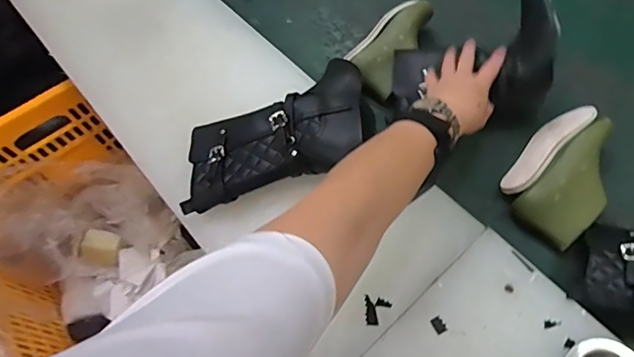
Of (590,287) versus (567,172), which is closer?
(590,287)

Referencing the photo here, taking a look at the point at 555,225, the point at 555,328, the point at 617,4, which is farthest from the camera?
the point at 617,4

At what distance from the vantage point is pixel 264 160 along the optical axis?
1.804 ft

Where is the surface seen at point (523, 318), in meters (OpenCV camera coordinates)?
(0.212, 0.142, 0.459)

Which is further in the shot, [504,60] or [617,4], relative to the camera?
[617,4]

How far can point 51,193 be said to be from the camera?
92.0 cm

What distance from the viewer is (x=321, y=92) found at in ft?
1.826

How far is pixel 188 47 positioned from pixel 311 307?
537mm

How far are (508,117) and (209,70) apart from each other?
0.416 m

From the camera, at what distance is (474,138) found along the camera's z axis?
598 mm

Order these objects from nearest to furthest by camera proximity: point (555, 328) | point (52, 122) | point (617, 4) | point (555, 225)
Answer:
1. point (555, 328)
2. point (555, 225)
3. point (617, 4)
4. point (52, 122)

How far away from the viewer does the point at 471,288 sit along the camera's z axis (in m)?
0.481

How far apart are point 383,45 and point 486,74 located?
177mm

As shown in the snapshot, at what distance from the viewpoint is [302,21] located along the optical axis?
774 mm

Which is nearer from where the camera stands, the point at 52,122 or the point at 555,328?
the point at 555,328

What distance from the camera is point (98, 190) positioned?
0.901 m

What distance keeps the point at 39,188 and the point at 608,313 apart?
3.027ft

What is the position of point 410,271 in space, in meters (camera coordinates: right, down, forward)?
(0.104, 0.100, 0.502)

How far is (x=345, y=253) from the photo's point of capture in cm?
32.3

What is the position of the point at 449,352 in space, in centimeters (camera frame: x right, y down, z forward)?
(13.3, 17.0, 45.6)

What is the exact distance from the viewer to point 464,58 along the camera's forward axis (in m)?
0.557

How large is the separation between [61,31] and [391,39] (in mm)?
498

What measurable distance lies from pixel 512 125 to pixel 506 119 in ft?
0.038
